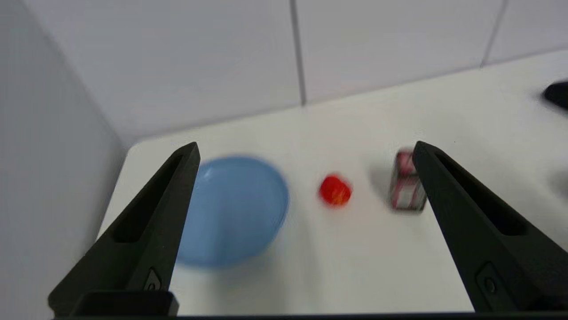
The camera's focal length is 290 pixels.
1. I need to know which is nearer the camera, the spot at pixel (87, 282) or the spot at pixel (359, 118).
spot at pixel (87, 282)
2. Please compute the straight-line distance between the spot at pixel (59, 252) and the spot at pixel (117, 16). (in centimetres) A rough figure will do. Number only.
36
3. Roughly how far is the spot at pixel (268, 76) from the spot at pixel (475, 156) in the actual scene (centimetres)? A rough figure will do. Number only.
38
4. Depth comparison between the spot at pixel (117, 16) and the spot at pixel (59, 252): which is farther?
spot at pixel (117, 16)
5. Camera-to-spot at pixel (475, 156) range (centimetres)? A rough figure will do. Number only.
44
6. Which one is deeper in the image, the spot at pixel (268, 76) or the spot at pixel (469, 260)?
spot at pixel (268, 76)
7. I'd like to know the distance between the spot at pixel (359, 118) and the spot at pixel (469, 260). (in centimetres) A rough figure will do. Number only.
48
